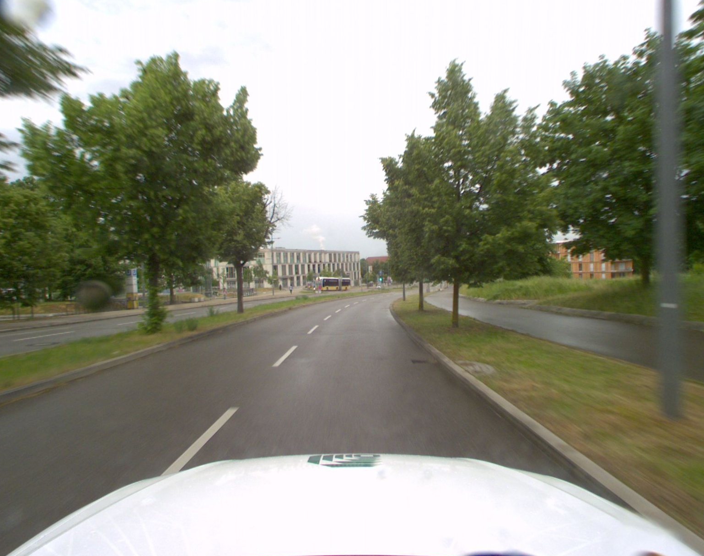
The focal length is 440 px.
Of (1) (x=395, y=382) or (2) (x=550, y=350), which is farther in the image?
(2) (x=550, y=350)

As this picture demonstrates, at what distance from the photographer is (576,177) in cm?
1503

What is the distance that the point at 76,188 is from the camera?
11.8 meters

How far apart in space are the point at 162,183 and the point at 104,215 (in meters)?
1.87

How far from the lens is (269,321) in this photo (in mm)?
19696

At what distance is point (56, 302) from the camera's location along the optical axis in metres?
39.5

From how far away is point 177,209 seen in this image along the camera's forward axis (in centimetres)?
1376

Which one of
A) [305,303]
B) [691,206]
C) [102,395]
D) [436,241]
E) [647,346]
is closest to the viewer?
[102,395]

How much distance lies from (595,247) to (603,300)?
2.37m

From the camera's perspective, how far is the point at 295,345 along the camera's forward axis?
38.2 ft

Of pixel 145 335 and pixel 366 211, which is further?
pixel 366 211

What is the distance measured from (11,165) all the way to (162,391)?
3599mm

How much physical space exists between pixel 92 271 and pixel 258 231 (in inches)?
871

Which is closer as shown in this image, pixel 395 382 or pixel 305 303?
pixel 395 382

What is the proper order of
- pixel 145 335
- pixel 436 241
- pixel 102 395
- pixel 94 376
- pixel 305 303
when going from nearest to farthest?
pixel 102 395, pixel 94 376, pixel 436 241, pixel 145 335, pixel 305 303

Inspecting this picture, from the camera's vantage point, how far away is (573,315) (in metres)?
16.0

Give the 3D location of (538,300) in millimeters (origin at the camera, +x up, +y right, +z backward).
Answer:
(-1039, 8686, -21019)

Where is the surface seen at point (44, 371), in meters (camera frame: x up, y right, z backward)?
(-1.58, -5.29, -7.41)

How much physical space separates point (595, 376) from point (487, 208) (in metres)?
8.42

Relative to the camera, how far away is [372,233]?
23.4 meters

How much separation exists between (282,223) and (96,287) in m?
22.8

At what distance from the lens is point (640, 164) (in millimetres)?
13755

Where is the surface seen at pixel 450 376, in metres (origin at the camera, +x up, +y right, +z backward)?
(-1.64, 1.64, -7.47)
